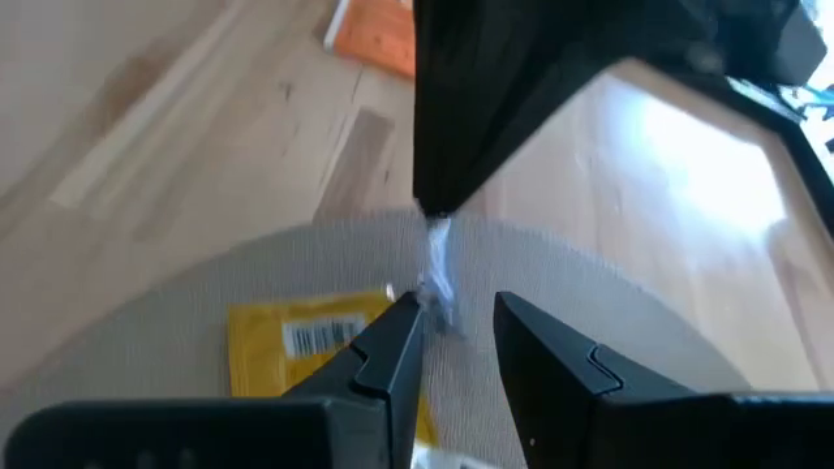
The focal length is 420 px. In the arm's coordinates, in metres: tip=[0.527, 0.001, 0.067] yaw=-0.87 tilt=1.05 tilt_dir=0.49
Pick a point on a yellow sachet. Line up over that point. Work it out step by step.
Yellow sachet: pixel (308, 345)
Spot straight below the gripper: (392, 383)
Offset right in the picture: about -0.033 m
Offset up in the picture: about 0.006 m
Picture right, in the arm's axes = (cos(yaw), sin(yaw)) = (cos(-0.87), sin(-0.87)) = (0.645, -0.764)
Picture up, in the arm's axes = (-sin(yaw), cos(yaw)) = (0.764, 0.645)
Move = offset right * picture right + offset up * picture up = -0.033 * (0.645, -0.764) + 0.006 * (0.764, 0.645) = (-0.017, 0.029) m
Goal = tip + move = (0.527, 0.001) + (-0.017, 0.029) = (0.510, 0.030) m
Length of the move = sqrt((-0.017)^2 + 0.029^2) = 0.034 m
Lined up already (within 0.02 m)? 0.034 >= 0.02, so no
